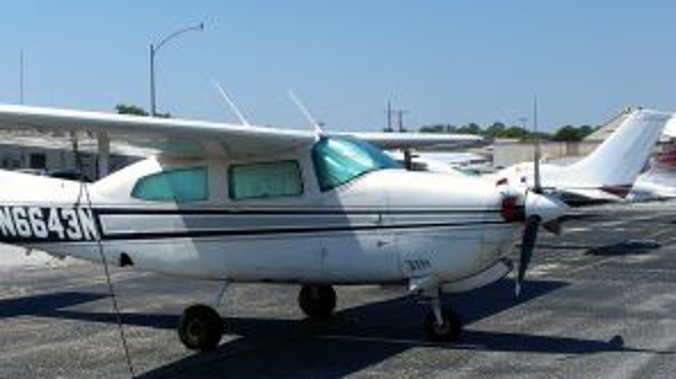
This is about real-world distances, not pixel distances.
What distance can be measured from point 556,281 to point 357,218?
22.7 feet

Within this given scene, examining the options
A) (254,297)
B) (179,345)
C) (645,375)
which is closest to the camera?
(645,375)

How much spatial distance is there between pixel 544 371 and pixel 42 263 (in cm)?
1267

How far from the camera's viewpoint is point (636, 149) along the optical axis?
22.7 meters

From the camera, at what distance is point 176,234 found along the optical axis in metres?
11.1

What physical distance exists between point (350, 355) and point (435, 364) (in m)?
0.91

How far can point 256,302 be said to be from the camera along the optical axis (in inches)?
548

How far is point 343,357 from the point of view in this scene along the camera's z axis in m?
10.0

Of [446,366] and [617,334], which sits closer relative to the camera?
[446,366]

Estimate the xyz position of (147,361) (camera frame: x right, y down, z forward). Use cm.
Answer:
(-185, 167, 986)

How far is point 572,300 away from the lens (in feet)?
46.9

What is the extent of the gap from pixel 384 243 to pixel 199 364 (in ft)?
7.21

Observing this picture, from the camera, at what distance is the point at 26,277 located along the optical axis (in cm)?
1702

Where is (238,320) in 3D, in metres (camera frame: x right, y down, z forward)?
(-1.21, 1.59, 12.41)

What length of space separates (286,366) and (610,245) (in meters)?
15.2

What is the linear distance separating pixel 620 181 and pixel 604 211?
1477 cm

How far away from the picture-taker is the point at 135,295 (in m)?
14.9

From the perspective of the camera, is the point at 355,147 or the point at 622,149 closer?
the point at 355,147

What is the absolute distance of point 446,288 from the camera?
1072 centimetres

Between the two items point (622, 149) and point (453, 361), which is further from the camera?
point (622, 149)

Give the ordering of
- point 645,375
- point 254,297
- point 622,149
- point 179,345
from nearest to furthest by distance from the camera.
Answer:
1. point 645,375
2. point 179,345
3. point 254,297
4. point 622,149

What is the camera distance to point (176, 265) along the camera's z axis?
11203mm

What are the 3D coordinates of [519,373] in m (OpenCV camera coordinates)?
(1.59, 1.62, 9.22)
